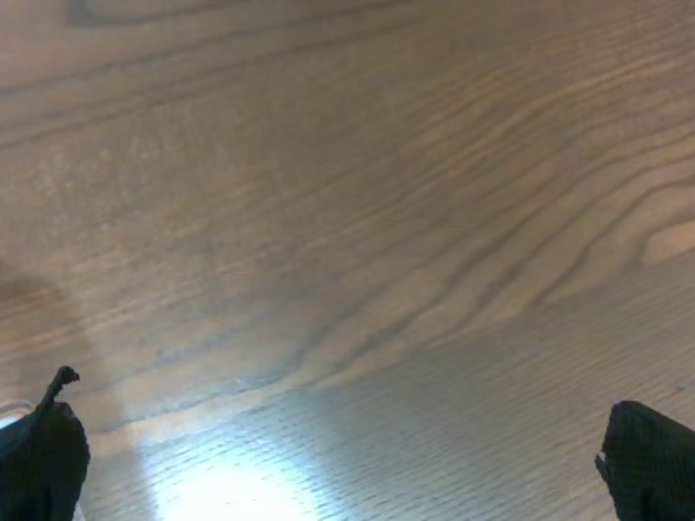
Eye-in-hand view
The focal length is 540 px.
Give an estimate of the distance between pixel (72, 344) and pixel (498, 204). Answer in cm. Just the number.
27.1
How far back from the lens is pixel (49, 152) in cm? Just the number.
31.4
Where along the depth axis is pixel (498, 204), counting from the camera in cm? Just the number.
33.8
Can you estimate how far pixel (436, 99) is from pixel (271, 384) in cm? Just the number.
20.2
Kindly provide the distance between pixel (49, 152) and pixel (226, 269). Answer in cm. Just the number.
12.5
